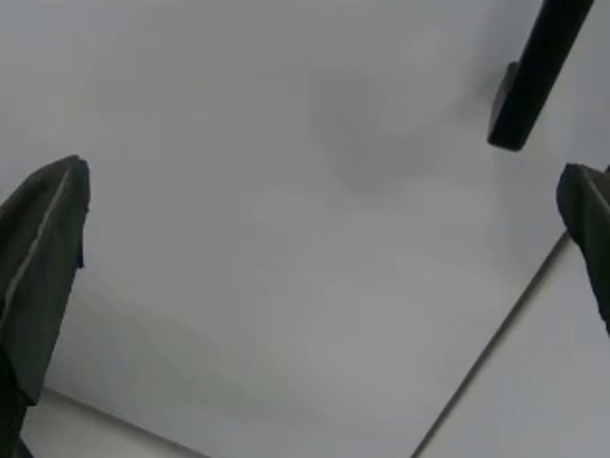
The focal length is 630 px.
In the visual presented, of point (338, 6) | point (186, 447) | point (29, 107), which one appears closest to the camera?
point (338, 6)

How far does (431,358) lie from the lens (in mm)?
330

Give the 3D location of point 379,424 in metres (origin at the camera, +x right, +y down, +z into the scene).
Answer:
(0.046, 0.119, 0.395)

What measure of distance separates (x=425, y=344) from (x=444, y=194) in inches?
4.06

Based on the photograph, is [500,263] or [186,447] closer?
[500,263]

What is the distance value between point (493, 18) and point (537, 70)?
1.07 inches

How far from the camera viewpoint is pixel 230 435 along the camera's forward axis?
476 mm

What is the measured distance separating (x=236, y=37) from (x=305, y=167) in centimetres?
6.3

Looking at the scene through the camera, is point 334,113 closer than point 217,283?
Yes

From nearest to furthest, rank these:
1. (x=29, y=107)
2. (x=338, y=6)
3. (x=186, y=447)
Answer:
1. (x=338, y=6)
2. (x=29, y=107)
3. (x=186, y=447)

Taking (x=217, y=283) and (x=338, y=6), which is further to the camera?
(x=217, y=283)

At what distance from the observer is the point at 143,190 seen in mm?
323

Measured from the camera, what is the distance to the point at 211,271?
0.345 metres

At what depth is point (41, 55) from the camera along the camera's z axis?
278 mm

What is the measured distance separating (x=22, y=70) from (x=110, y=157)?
0.058 meters

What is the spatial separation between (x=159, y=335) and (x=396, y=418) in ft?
0.518

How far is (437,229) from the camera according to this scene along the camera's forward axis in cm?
26.4

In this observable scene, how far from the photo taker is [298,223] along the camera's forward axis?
294 mm

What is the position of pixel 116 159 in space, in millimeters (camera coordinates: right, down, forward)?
(-94, -35, 312)

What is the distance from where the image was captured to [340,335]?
0.343m

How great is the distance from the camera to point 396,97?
22.8 cm

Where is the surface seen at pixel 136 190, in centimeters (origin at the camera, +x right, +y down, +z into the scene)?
(-8.7, -2.0, 32.4)

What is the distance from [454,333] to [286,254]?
89mm
